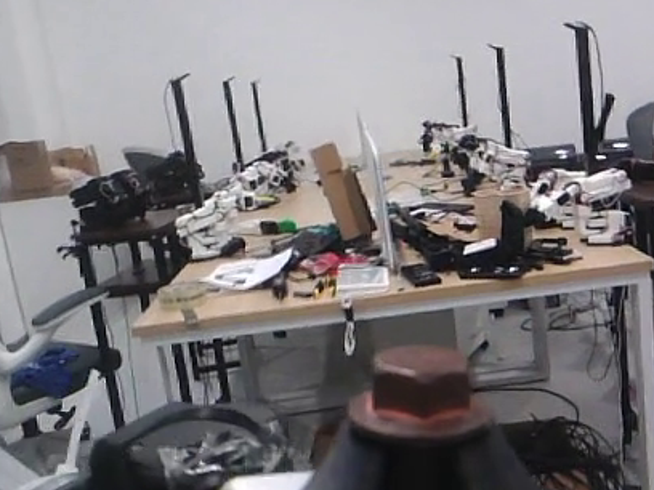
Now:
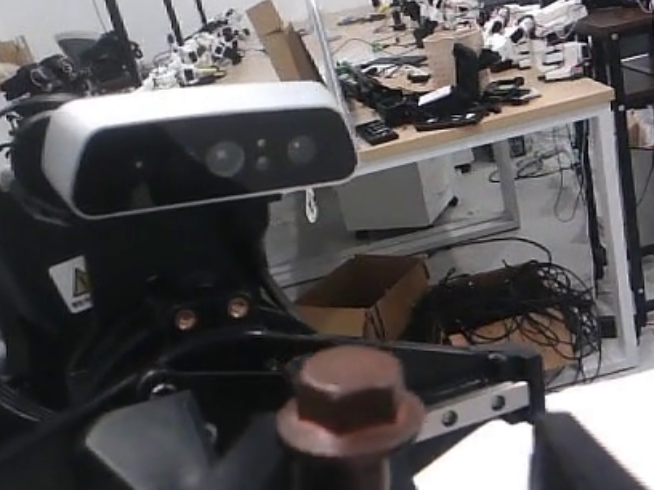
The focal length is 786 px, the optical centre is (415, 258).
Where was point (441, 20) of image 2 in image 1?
[489, 172]
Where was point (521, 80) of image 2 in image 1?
[564, 241]
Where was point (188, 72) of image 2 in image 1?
[248, 199]
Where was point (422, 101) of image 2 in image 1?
[467, 250]
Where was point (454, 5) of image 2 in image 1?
[502, 161]
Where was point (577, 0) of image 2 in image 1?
[623, 173]
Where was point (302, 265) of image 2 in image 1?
[327, 391]
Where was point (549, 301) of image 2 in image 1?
[574, 463]
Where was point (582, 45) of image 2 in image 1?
[625, 214]
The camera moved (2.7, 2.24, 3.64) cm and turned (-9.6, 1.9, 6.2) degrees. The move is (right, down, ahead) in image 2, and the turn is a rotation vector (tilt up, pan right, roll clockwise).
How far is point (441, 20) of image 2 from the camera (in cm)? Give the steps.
Match in image 1: (489, 172)
Lens distortion: small
With the camera's turn undone = (489, 172) rotated by (9.6, -1.9, -6.2) degrees = (448, 29)
Parallax in y = 29 - 20 = 9 px, too small to triangulate
Depth by eye ≈ 300.0 cm
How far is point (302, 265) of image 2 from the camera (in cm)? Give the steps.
Match in image 1: (327, 391)
Lens distortion: small
With the camera's turn undone = (327, 391) rotated by (9.6, -1.9, -6.2) degrees = (310, 269)
Parallax in x = 310 - 302 = 8 px, too small to triangulate
Depth by eye ≈ 307.2 cm
